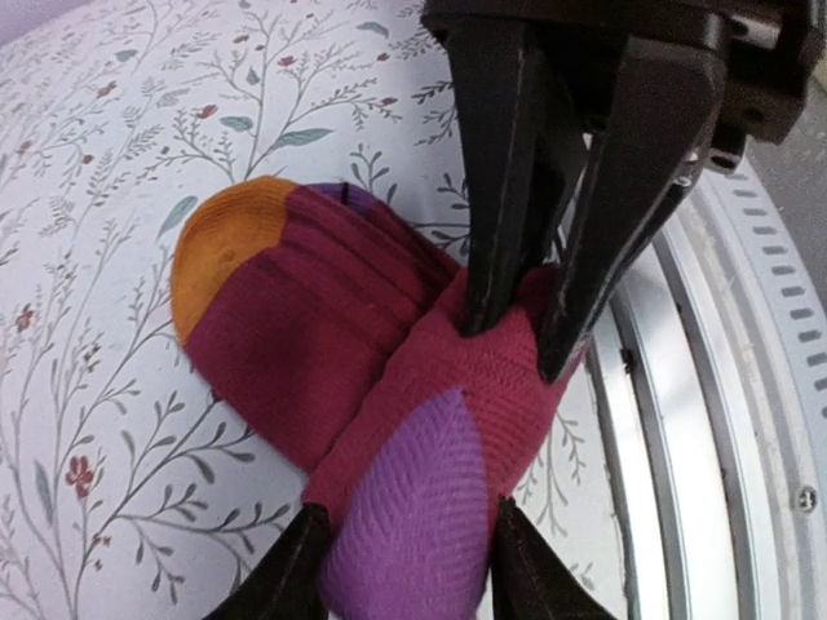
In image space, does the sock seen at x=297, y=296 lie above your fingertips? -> Yes.
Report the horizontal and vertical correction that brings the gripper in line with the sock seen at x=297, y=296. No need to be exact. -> That's 3 cm to the left and 3 cm up.
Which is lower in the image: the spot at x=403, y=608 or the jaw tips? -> The spot at x=403, y=608 is lower in the image.
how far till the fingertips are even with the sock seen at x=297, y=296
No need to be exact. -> The sock seen at x=297, y=296 is 5 cm ahead.
